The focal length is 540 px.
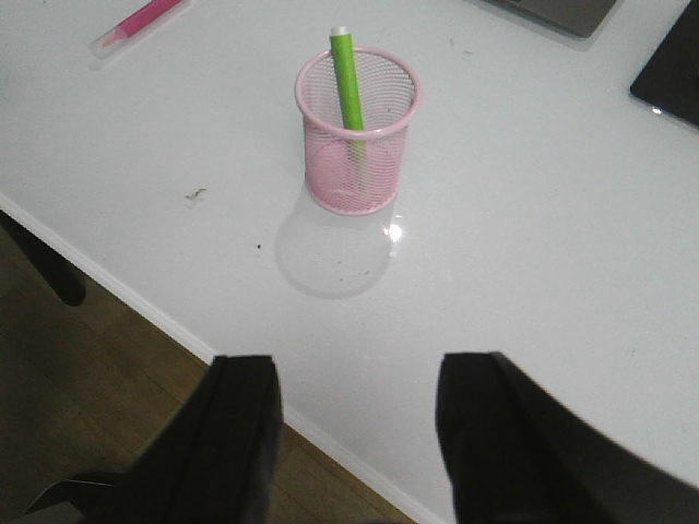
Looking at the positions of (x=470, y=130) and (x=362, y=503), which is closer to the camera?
(x=470, y=130)

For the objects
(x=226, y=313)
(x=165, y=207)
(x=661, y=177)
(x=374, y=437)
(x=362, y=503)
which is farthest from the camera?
(x=362, y=503)

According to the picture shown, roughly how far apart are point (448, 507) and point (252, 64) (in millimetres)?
423

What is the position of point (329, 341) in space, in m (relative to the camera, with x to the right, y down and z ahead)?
(-0.012, 0.066, 0.388)

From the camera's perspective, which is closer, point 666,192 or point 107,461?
point 666,192

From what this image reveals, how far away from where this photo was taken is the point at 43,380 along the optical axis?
112.6cm

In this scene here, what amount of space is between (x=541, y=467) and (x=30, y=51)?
23.79 inches

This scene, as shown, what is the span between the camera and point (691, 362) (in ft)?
1.28

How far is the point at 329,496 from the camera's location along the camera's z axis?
1013mm

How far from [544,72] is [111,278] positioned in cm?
44.3

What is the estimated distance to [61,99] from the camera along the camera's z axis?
0.50 metres

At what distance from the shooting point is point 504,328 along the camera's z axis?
39.8 cm

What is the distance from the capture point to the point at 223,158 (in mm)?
470

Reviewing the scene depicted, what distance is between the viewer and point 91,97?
1.641 feet

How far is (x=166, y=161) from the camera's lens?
466mm

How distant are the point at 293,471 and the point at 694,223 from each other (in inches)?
32.69

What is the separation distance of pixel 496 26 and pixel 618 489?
583mm

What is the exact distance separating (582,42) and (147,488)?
614mm

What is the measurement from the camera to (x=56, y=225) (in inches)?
16.90

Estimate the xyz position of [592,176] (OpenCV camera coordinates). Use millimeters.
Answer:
(216, -64, 475)

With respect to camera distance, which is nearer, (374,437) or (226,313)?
(374,437)

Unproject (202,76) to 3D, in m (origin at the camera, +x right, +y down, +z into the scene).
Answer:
(-0.138, -0.166, 0.520)

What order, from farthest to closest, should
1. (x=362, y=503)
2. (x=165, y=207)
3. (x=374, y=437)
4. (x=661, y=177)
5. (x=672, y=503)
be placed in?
(x=362, y=503) > (x=661, y=177) > (x=165, y=207) > (x=374, y=437) > (x=672, y=503)
